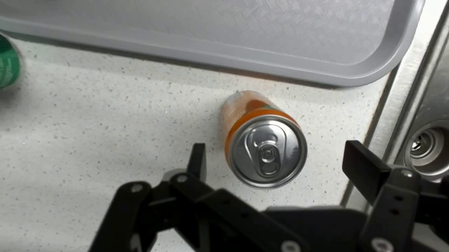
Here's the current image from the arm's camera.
* **the silver lid depth from viewpoint (centimetres):** 17.8
* **the silver lid - width (centimetres):** 5.4
* **dist the silver lid at (267, 152) to the gray tray at (334, 42) (centimetres):** 14.8
* **viewer distance to the gray tray (centimetres):** 25.4
